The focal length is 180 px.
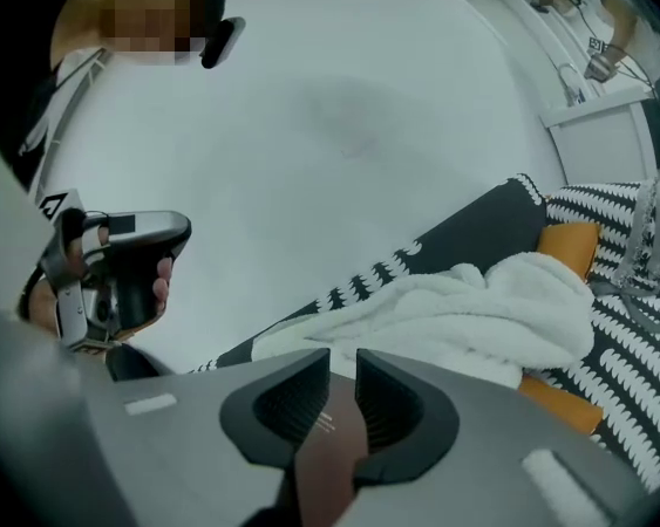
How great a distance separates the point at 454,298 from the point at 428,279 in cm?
7.6

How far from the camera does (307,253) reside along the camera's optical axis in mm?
477

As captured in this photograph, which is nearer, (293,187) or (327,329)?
(327,329)

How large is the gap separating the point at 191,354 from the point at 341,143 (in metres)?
0.876

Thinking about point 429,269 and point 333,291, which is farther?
point 333,291

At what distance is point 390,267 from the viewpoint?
1.364 feet

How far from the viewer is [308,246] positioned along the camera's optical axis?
474 millimetres

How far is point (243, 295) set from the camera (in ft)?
1.660

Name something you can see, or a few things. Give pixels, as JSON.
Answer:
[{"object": "book", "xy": [324, 471]}]

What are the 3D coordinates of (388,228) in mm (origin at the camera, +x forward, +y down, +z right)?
(457, -93, 156)

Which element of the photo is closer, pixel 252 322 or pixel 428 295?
pixel 428 295

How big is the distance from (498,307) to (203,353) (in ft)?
2.777

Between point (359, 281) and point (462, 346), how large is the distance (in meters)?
0.281

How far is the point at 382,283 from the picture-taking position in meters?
0.402

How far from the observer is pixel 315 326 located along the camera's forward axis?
15.19 inches

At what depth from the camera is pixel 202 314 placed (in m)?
0.525

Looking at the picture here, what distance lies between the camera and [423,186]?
1.416 feet

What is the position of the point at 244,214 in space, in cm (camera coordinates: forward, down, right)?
(46.3, -13.2, -23.5)
